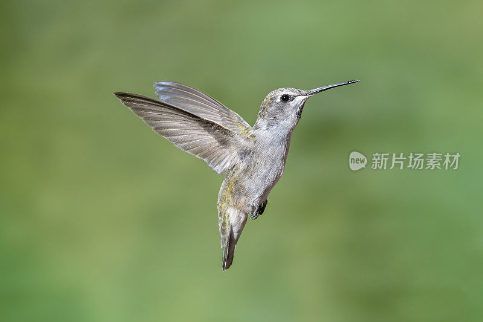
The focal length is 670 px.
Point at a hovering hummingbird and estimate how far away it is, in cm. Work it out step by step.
Location: (228, 144)
Opposite edges: (154, 86), (275, 182)
Size in pixels = √((275 − 154)² + (182 − 86)²) = 154 px
True size ≈ 4.9 cm
Depth = focal length × true size ÷ size in pixels = 670 × 4.9 ÷ 154 = 21.3 cm
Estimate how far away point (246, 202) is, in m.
0.215
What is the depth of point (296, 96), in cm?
20.2
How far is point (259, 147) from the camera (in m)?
0.212
